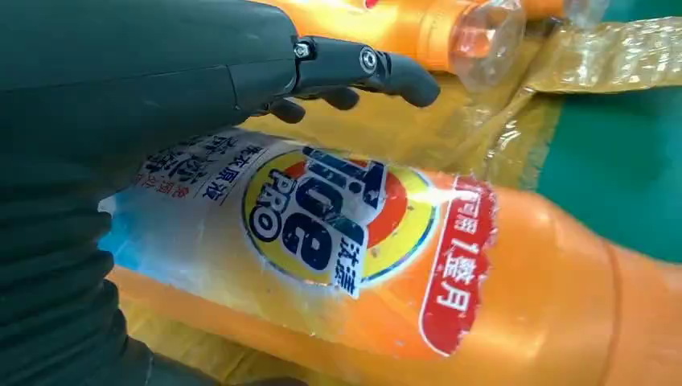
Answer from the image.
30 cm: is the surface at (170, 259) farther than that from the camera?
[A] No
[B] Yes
A
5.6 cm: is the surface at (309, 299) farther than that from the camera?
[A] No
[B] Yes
B
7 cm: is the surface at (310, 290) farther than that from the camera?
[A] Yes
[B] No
A
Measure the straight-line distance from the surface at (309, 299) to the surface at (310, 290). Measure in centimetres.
0.3 cm
